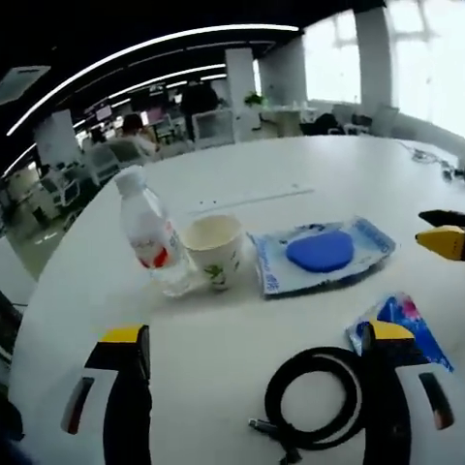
Q1. A list of the two items meant to run from left to right was accidentally written right to left. Which item heads that mistaken list, the blue disc or the paper cup?
A1. the blue disc

Q2. In which direction, left or right, would the blue disc travel across the frame if it were taken away from the middle?
A2. right

